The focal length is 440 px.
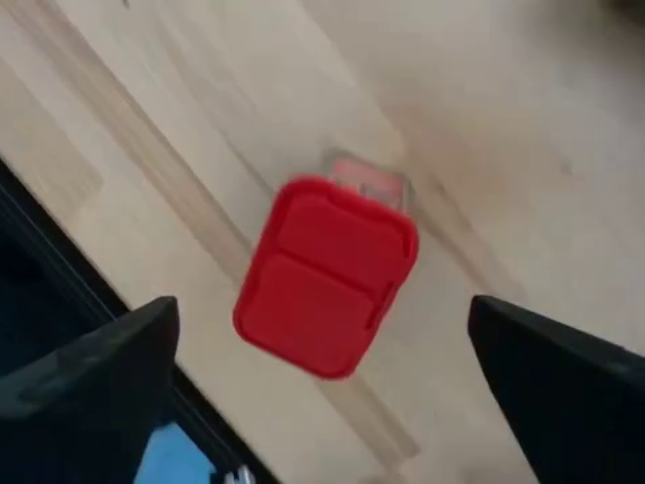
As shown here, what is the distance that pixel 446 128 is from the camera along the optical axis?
19.7 centimetres

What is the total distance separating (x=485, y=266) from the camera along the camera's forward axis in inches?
8.40

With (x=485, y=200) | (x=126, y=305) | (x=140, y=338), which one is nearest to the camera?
(x=140, y=338)

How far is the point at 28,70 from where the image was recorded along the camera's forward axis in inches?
8.86

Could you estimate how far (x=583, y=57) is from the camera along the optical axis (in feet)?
0.591

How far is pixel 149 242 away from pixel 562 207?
209 mm

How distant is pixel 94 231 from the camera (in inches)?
9.77

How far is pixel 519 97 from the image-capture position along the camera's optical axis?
0.618 ft

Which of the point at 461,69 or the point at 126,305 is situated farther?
the point at 126,305

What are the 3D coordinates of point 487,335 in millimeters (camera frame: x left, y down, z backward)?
(-37, 21, -103)

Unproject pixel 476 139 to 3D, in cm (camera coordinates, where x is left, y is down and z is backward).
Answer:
(-6.7, -4.5, -19.7)

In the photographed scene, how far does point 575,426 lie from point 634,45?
0.165 m

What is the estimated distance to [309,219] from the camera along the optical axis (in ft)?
0.441

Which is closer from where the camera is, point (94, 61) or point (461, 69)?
point (461, 69)

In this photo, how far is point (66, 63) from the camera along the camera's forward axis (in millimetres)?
220

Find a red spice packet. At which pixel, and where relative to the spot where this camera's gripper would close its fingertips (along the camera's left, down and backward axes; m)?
(325,274), offset (0.002, -0.009, -0.029)

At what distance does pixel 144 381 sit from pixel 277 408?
20.4 cm

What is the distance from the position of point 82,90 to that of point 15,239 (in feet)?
0.346
